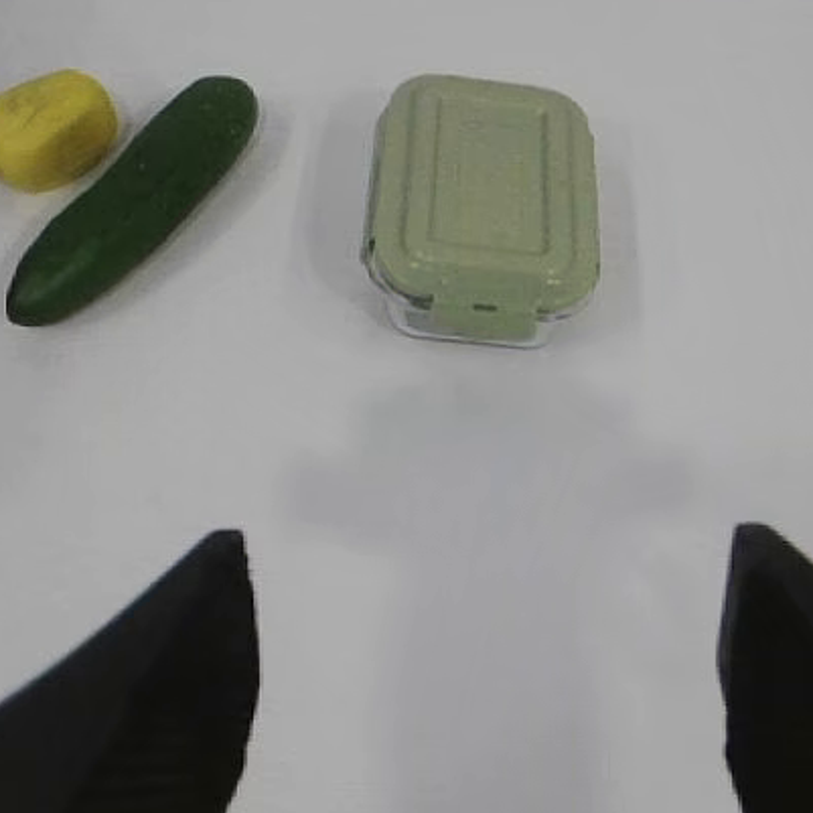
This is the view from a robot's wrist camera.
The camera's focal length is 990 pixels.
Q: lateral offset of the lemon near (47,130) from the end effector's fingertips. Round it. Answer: left 20 cm
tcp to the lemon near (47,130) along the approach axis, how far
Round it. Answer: 39 cm
